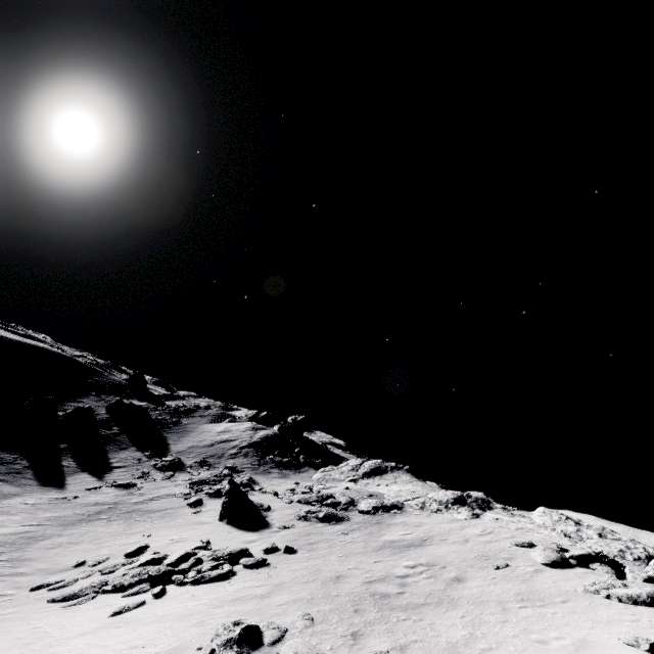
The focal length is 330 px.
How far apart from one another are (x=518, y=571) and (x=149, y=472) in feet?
98.8

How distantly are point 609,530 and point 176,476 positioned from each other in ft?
103

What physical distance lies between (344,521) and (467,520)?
738cm

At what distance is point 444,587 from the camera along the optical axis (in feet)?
36.7

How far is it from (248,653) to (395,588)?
568 centimetres

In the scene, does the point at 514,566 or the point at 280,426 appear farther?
the point at 280,426

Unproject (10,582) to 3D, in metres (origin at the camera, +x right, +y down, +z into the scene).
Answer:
(-12.88, 10.42, 13.31)

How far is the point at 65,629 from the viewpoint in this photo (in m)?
9.38

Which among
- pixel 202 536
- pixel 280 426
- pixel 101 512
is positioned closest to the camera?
pixel 202 536

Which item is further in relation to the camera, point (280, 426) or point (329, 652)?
point (280, 426)

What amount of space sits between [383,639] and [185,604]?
6443 mm

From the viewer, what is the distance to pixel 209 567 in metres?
13.2

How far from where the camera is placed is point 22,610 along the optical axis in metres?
11.2

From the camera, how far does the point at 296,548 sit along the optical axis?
50.5 ft

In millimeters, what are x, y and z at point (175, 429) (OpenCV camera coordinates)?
(-19795, 13397, 42656)

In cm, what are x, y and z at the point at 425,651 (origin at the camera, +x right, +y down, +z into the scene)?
(228, 751, 757)

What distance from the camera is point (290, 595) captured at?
1037 cm

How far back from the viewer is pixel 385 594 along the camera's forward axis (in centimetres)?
1055

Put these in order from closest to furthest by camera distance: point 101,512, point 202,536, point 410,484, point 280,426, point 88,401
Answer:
1. point 202,536
2. point 101,512
3. point 410,484
4. point 280,426
5. point 88,401

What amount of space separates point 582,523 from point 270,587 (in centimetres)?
1772

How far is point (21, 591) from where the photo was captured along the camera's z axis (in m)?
12.9

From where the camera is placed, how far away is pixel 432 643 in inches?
311

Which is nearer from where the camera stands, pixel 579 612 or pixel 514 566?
pixel 579 612
